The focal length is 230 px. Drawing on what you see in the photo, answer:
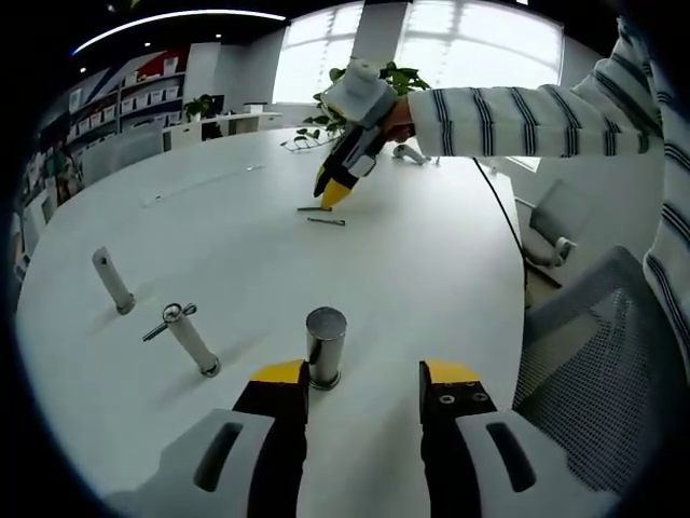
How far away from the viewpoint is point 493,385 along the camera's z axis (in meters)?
0.149

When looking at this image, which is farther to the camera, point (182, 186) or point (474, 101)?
point (182, 186)

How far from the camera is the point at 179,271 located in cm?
18.3

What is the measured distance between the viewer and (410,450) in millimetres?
107

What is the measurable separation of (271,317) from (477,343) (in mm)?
184

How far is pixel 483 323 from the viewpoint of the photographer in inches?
8.11

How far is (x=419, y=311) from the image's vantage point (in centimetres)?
20.6

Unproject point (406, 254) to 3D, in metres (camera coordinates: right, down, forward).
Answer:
(0.057, -0.011, 0.277)

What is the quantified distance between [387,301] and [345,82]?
23.6 centimetres

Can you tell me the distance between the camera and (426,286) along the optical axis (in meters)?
0.236

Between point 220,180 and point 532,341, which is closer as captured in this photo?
point 532,341

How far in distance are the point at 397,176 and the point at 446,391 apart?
1.821 ft

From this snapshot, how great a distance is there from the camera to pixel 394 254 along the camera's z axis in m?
0.272

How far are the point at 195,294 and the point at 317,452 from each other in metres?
0.167

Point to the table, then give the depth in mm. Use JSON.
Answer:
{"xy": [410, 248], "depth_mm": 289}

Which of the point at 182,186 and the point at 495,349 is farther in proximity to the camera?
the point at 182,186

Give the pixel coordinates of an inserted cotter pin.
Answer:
(156, 330)

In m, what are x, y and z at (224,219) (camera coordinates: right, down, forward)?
(-0.186, -0.060, 0.269)

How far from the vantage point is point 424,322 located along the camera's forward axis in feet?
0.646
